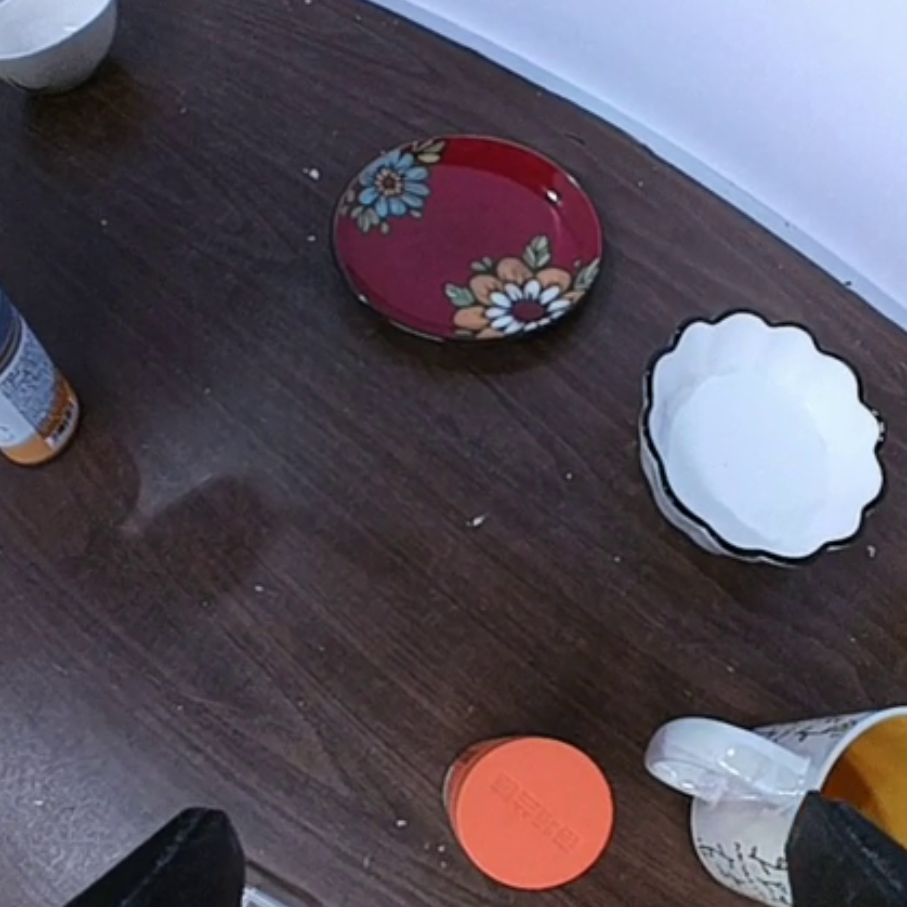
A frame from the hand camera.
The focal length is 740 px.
Suppose I rotate this shot 90° counterclockwise to make it portrait. Will the round cap at (533, 802) sit lower or higher in the frame than the bottle at (24, 408)? Return JSON.
Answer:
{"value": "higher"}
If you swept your eyes down from the top edge of the picture, which of the bottle at (24, 408) or the round cap at (533, 802) would you come to first? Return JSON.
Answer:
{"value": "the bottle"}
Numbering the items starting from the image's right edge, which gets number 1, the round cap at (533, 802) or the bottle at (24, 408)? Return JSON.
Answer:
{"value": "the round cap"}
